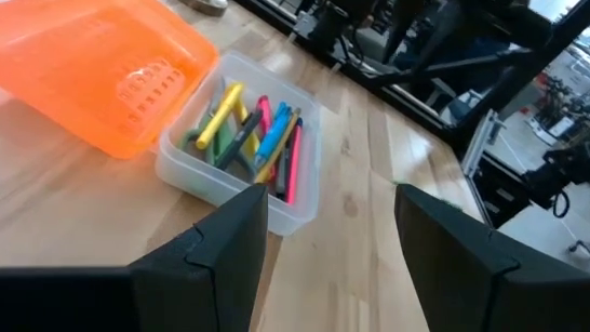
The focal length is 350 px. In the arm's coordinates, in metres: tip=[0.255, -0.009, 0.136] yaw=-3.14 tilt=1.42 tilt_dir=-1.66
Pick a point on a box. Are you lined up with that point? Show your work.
Box: pixel (186, 172)
Where the gripper would land if lowered vertically: below the picture
Gap right in the picture ≈ -0.045 m
Gap up in the picture ≈ 0.119 m
Picture right, in the arm's axes = (cos(yaw), sin(yaw)) = (cos(-3.14), sin(-3.14)) = (-1.000, -0.002)
Picture up, in the arm's axes = (-sin(yaw), cos(yaw)) = (0.002, -1.000)
Move = gap right · picture right + gap up · picture up = -0.045 · (-1.000, -0.002) + 0.119 · (0.002, -1.000) = (0.045, -0.119) m
Goal = tip + move = (0.255, -0.009) + (0.045, -0.119) = (0.300, -0.128) m
Distance to move = √(0.045² + (-0.119)²) = 0.127 m
Lined up (within 0.02 m)? 0.127 ≥ 0.02, so no
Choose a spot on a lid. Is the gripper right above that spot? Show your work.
Lid: pixel (82, 45)
Where the gripper would land if lowered vertically: below the picture
Gap right in the picture ≈ -0.175 m
Gap up in the picture ≈ 0.223 m
Picture right, in the arm's axes = (cos(yaw), sin(yaw)) = (cos(-3.14), sin(-3.14)) = (-1.000, -0.002)
Picture up, in the arm's axes = (-sin(yaw), cos(yaw)) = (0.002, -1.000)
Move = gap right · picture right + gap up · picture up = -0.175 · (-1.000, -0.002) + 0.223 · (0.002, -1.000) = (0.175, -0.223) m
Goal = tip + move = (0.255, -0.009) + (0.175, -0.223) = (0.430, -0.232) m
Distance to move = √(0.175² + (-0.223)²) = 0.283 m
Lined up (within 0.02 m)? 0.283 ≥ 0.02, so no
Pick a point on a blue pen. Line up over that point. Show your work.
Blue pen: pixel (270, 140)
Where the gripper would land if lowered vertically: below the picture
Gap right in the picture ≈ 0.012 m
Gap up in the picture ≈ 0.215 m
Picture right, in the arm's axes = (cos(yaw), sin(yaw)) = (cos(-3.14), sin(-3.14)) = (-1.000, -0.002)
Picture up, in the arm's axes = (-sin(yaw), cos(yaw)) = (0.002, -1.000)
Move = gap right · picture right + gap up · picture up = 0.012 · (-1.000, -0.002) + 0.215 · (0.002, -1.000) = (-0.012, -0.215) m
Goal = tip + move = (0.255, -0.009) + (-0.012, -0.215) = (0.243, -0.224) m
Distance to move = √((-0.012)² + (-0.215)²) = 0.215 m
Lined up before the move (within 0.02 m)? 0.215 ≥ 0.02, so no
